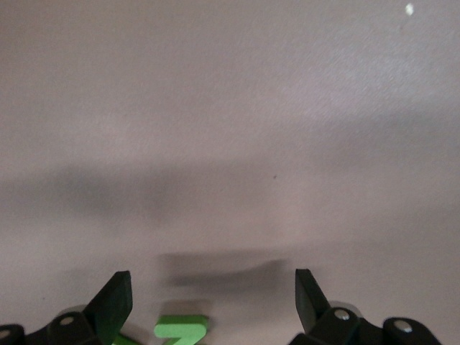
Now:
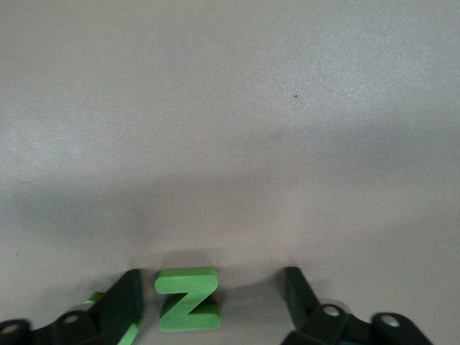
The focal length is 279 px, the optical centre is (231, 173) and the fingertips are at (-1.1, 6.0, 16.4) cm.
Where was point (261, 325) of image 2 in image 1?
out of view
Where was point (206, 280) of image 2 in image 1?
[197, 328]
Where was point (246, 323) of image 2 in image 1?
out of view
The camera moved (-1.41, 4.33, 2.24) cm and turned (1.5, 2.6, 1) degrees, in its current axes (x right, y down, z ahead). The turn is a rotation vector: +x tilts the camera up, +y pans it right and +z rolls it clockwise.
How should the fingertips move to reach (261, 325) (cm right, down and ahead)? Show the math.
In image 1: out of view, so can't triangulate
Depth by eye ≈ 14.9 cm
Right of the camera = (x - centre x) * depth / focal length = (261 - 231) * 14.9 / 279 = 1.6 cm
Down from the camera = (y - centre y) * depth / focal length = (325 - 173) * 14.9 / 279 = 8.1 cm
From the fingertips = (right, down, depth) - fingertips = (1.6, 8.1, 14.9) - (-1.1, 6.0, 16.4) = (2.7, 2.1, -1.5) cm
Between the fingers? no
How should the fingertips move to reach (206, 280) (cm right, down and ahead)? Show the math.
In image 1: (197, 328)
Lens distortion: small
Without the rotation = (197, 328) rotated by (-1.5, -2.6, -1) degrees = (186, 339)
Parallax in y = 339 - 280 = 59 px
Pixels from centre = 339 - 173 = 166 px
Depth = (focal length * move down - pixels from centre * move ahead) / parallax = (279 * 4.33 - 166 * 2.24) / 59 = (1208.07 - 371.84) / 59 = 836.23 / 59 = 14.2 cm
Right of the camera = (x - centre x) * depth / focal length = (206 - 231) * 14.2 / 279 = -1.3 cm
Down from the camera = (y - centre y) * depth / focal length = (280 - 173) * 14.2 / 279 = 5.4 cm
From the fingertips = (right, down, depth) - fingertips = (-1.3, 5.4, 14.2) - (-1.1, 6.0, 16.4) = (-0.2, -0.6, -2.2) cm
Between the fingers? yes
